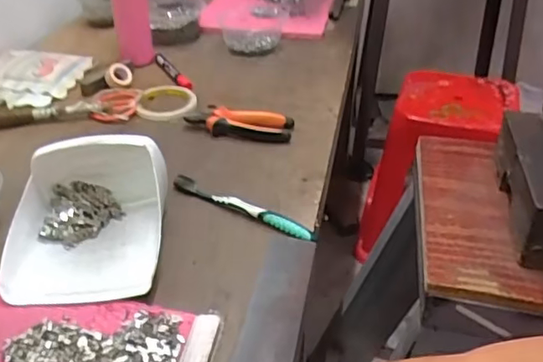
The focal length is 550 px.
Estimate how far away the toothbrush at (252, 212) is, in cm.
61.3
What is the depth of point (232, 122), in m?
0.766
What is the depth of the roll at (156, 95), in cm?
84.9
